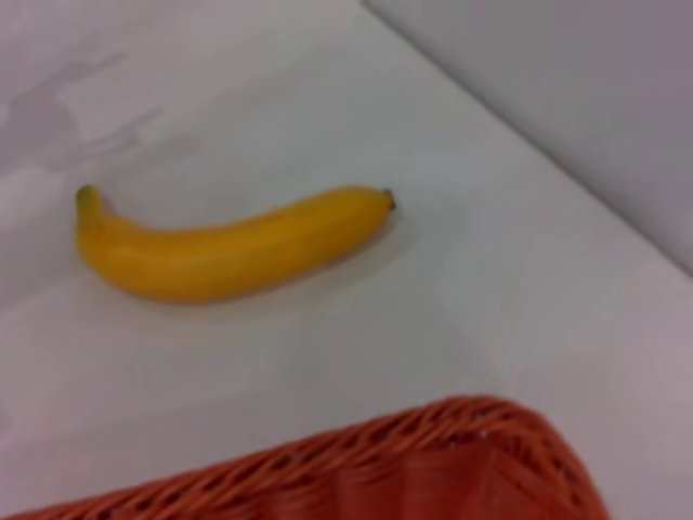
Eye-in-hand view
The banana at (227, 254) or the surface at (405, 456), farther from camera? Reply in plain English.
My answer is the banana at (227, 254).
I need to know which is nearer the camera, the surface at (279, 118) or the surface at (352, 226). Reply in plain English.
The surface at (352, 226) sits closer.
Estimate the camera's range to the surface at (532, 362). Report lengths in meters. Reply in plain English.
Around 0.35 metres.
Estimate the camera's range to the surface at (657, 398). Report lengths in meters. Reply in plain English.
I'd say 0.34 metres.
